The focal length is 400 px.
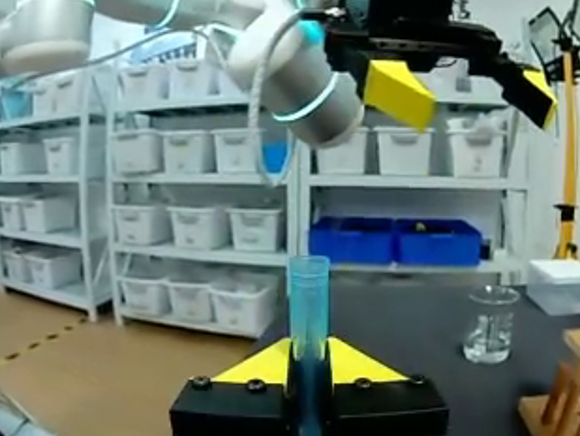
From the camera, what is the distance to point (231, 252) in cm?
210.5

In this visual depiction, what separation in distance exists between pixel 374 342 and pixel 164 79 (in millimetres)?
2078

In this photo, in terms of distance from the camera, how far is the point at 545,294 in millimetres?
551

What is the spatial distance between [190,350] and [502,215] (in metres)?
1.99

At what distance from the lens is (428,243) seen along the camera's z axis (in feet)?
5.81

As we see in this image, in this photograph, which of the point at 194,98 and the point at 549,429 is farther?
the point at 194,98

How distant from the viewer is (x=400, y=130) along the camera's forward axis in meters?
1.81

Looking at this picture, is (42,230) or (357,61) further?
(42,230)

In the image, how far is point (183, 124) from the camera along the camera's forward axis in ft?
8.42

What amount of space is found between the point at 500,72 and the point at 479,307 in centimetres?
27.5

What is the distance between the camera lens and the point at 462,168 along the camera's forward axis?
1768mm

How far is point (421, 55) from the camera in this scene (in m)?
0.24

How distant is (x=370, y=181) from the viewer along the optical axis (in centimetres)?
187.7

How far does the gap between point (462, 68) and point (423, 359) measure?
1752 mm

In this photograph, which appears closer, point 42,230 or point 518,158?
point 518,158

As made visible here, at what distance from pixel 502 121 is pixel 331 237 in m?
0.99

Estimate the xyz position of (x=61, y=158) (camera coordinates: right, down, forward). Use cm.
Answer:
(-152.0, -37.1, 228.9)

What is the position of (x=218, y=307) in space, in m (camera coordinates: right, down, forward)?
(-0.389, 0.483, 2.092)

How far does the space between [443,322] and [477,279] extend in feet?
6.00

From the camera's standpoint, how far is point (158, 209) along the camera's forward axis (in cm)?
222.5

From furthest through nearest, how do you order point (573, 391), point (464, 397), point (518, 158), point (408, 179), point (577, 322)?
point (518, 158)
point (408, 179)
point (577, 322)
point (464, 397)
point (573, 391)

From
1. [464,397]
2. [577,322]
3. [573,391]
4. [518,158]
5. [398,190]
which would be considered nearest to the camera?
[573,391]

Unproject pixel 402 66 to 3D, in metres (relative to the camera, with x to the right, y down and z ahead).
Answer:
(0.062, -0.084, 0.202)
